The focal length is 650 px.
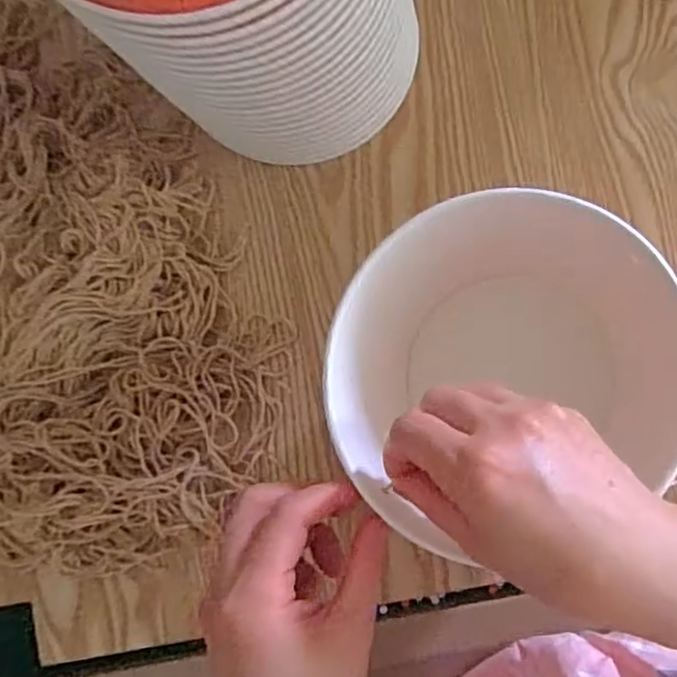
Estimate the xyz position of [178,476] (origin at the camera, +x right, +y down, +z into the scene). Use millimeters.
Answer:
(-86, 83, 415)

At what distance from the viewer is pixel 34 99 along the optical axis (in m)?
0.470

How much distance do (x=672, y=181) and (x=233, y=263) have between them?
0.947 feet

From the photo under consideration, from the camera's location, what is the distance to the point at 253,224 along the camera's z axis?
17.69 inches

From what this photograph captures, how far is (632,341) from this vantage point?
1.194 ft

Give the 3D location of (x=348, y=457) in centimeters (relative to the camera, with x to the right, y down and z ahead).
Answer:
(0.8, 5.2, 28.6)

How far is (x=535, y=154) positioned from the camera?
405 mm

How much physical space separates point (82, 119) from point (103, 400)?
18.0 centimetres

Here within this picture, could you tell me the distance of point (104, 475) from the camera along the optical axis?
0.416 meters

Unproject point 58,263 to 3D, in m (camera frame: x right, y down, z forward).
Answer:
(-0.152, -0.043, 0.431)

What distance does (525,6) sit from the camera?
41.6 centimetres

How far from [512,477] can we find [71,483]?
0.964 ft

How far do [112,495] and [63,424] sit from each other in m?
0.053

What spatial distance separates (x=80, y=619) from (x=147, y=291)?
0.214 metres

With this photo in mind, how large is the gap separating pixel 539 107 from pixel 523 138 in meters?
0.023

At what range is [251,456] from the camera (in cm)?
43.0

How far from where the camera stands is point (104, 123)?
46.5 centimetres

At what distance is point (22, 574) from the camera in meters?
0.466
